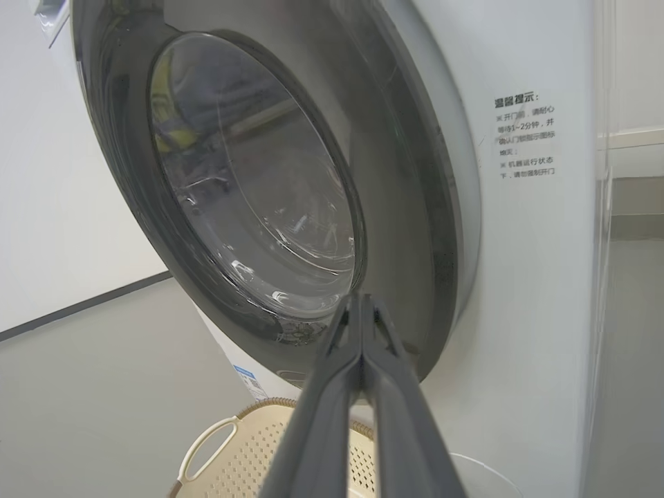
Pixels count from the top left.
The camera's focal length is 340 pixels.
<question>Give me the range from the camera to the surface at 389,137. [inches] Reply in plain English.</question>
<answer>The z-distance from the camera to the surface at 389,137 is 7.0 in.</answer>
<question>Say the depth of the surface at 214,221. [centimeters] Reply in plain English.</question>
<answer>From where the picture was taken, the surface at 214,221 is about 45.4 cm away.</answer>
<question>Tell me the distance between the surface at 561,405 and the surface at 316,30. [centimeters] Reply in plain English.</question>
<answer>The estimated distance from the surface at 316,30 to the surface at 561,405 is 30.7 cm.</answer>
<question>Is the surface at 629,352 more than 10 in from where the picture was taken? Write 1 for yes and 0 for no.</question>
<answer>1</answer>
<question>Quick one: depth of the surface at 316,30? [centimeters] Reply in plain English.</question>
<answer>The depth of the surface at 316,30 is 17.5 cm.</answer>
